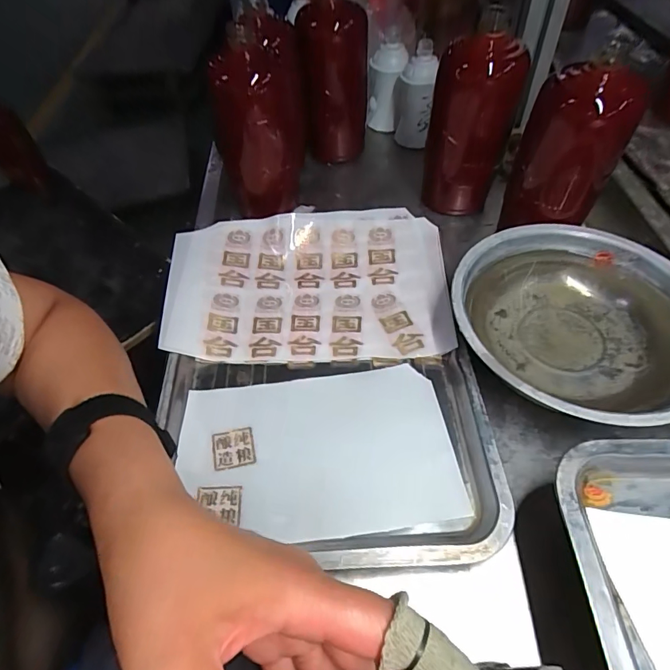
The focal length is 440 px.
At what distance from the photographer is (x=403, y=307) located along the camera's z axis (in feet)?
1.44

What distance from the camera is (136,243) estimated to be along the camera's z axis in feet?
2.73

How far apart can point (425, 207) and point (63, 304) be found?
0.42 metres

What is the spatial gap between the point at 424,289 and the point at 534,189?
155 mm

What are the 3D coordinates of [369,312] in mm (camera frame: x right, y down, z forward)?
(33, -23, 438)

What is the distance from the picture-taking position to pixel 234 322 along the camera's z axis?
1.406 ft

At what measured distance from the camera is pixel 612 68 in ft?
1.21

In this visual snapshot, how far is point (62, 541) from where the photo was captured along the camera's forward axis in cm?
23.4

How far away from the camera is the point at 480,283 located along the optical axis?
1.379ft

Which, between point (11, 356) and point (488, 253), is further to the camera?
point (488, 253)

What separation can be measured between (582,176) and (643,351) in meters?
0.17

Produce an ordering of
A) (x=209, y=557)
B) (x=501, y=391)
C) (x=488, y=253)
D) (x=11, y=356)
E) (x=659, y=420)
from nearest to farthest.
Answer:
(x=209, y=557)
(x=11, y=356)
(x=659, y=420)
(x=501, y=391)
(x=488, y=253)

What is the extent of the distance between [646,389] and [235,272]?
1.278 ft

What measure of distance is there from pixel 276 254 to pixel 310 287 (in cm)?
5.7

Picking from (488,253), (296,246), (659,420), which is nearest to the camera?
(659,420)

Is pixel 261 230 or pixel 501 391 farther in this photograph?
pixel 261 230

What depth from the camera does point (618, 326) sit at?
404mm

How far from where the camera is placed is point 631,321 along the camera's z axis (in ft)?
1.32

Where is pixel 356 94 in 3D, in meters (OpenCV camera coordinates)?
(0.030, -0.343, 0.623)

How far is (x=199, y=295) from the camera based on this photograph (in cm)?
43.6

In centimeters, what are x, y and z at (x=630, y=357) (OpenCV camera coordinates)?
(25.4, 1.9, 38.4)

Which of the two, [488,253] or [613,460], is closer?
[613,460]

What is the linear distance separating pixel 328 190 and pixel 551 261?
285 mm
